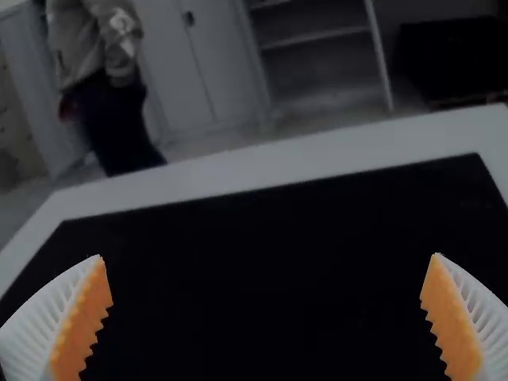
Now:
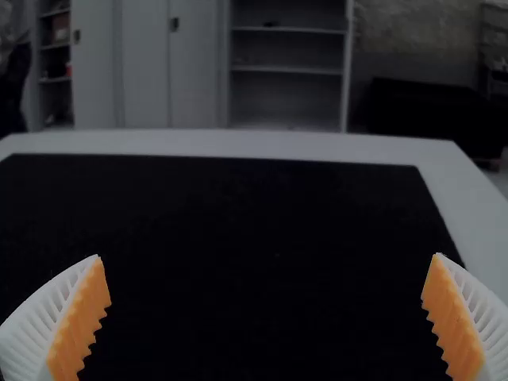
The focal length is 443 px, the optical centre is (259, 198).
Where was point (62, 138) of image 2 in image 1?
[109, 187]
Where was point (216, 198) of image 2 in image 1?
[288, 241]
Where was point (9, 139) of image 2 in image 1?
[55, 198]
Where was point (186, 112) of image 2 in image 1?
[228, 102]
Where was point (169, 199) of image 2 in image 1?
[240, 253]
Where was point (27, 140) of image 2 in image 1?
[71, 200]
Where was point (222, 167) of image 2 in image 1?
[285, 196]
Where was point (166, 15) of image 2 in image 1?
[178, 11]
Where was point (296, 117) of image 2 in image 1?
[337, 81]
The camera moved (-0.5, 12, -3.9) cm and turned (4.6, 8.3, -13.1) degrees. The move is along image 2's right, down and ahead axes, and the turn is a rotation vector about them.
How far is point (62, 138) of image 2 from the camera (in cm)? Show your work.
Match in image 1: (109, 187)
Lens distortion: too large to triangulate
Depth by eye ≈ 114.0 cm
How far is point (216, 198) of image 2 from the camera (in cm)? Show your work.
Match in image 1: (288, 241)
Lens distortion: small
Without the rotation = (288, 241) rotated by (-4.6, -8.3, 13.1) degrees = (209, 275)
Parallax in y = 275 − 198 = 77 px
Pixels from centre = 275 − 198 = 77 px
Depth = (focal length × move down − pixels from centre × move ahead) / parallax = (443 × 12 − 77 × (-3.9)) / 77 = (5316 − (-300.3)) / 77 = 5616.3 / 77 = 72.9 cm
